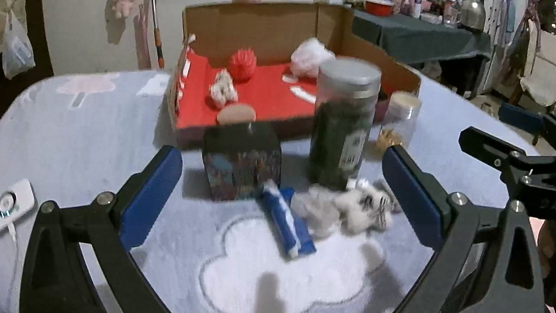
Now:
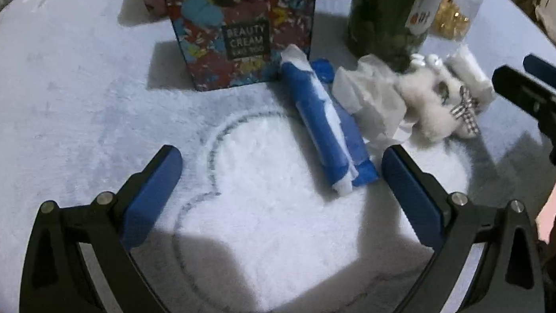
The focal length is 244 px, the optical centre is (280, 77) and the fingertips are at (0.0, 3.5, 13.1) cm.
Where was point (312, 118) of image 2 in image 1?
[278, 219]
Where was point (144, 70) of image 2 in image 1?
[180, 185]
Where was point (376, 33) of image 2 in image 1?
[323, 169]
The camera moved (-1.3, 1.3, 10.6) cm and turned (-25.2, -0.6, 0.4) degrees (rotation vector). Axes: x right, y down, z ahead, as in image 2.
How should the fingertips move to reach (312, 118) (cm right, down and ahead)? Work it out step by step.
Same point in image 1: (278, 219)
Lens distortion: large, but it has little effect on this depth
With the camera's turn undone = (278, 219) rotated by (25.2, 0.6, -0.4) degrees = (281, 98)
Disparity in x = 281 - 312 = -31 px
Pixels from centre = 281 - 280 = 1 px
Depth = (focal length * move right - pixels from centre * move ahead) / disparity = (244 * (-1.3) - 1 * 10.6) / (-31) = (-317.2 - 10.6) / (-31) = -327.8 / (-31) = 10.6 cm
Right of the camera = (x - centre x) * depth / focal length = (312 - 280) * 10.6 / 244 = 1.4 cm
Down from the camera = (y - centre y) * depth / focal length = (118 - 77) * 10.6 / 244 = 1.8 cm
Offset = (right, down, depth) - fingertips = (1.4, 1.8, 10.6) - (0.0, 3.5, 13.1) = (1.4, -1.7, -2.5) cm
Between the fingers? no
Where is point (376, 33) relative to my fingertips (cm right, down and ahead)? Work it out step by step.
Same point in image 1: (323, 169)
Lens distortion: small
With the camera's turn undone = (323, 169) rotated by (25.2, 0.6, -0.4) degrees = (323, 57)
Disparity in x = 323 - 376 = -53 px
Pixels from centre = 323 - 280 = 43 px
Depth = (focal length * move right - pixels from centre * move ahead) / disparity = (244 * (-1.3) - 43 * 10.6) / (-53) = (-317.2 - 455.8) / (-53) = -773 / (-53) = 14.6 cm
Right of the camera: about 6.2 cm
Down from the camera: about -2.8 cm
Offset = (right, down, depth) - fingertips = (6.2, -2.8, 14.6) - (0.0, 3.5, 13.1) = (6.2, -6.3, 1.5) cm
Between the fingers? no
